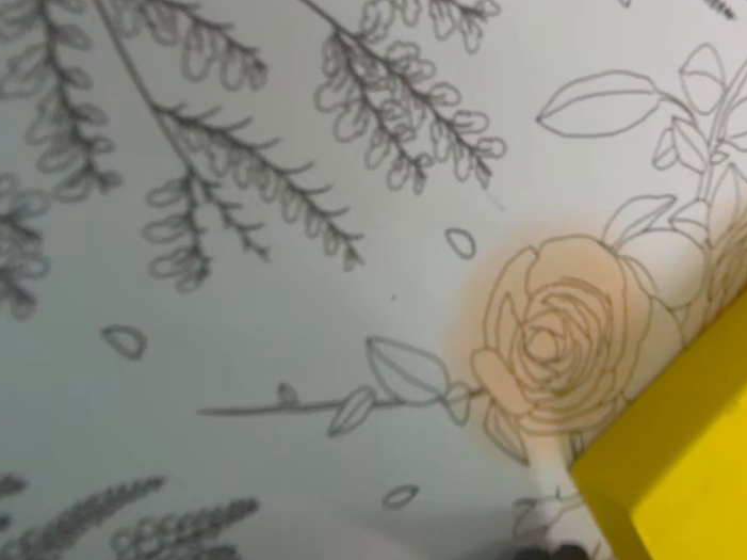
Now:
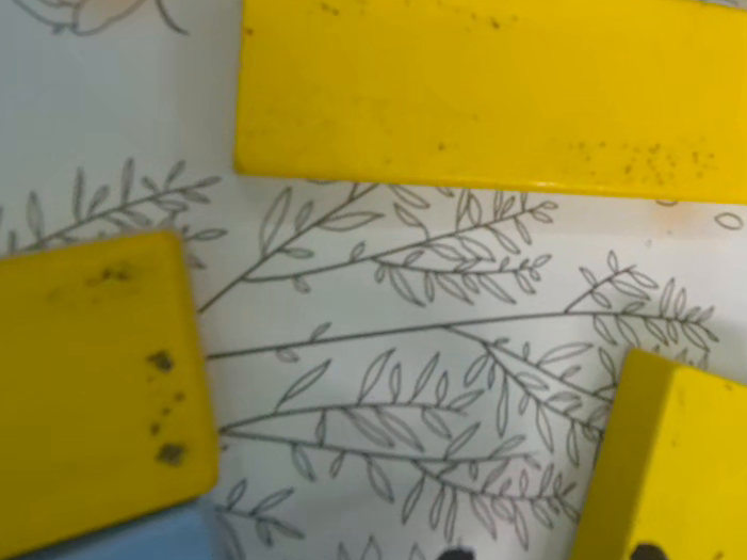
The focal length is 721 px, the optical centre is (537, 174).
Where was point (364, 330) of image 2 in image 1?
out of view
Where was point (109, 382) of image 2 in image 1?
out of view
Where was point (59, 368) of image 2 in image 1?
out of view
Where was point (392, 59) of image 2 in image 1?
out of view
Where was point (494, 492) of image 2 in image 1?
out of view
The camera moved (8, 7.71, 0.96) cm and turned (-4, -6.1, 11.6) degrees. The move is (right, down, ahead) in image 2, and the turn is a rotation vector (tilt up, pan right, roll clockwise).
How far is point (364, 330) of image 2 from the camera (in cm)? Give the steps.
In image 1: out of view, so can't triangulate
Depth by eye: about 10.5 cm
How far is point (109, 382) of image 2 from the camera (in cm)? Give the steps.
In image 1: out of view, so can't triangulate
Depth by eye: about 8.1 cm
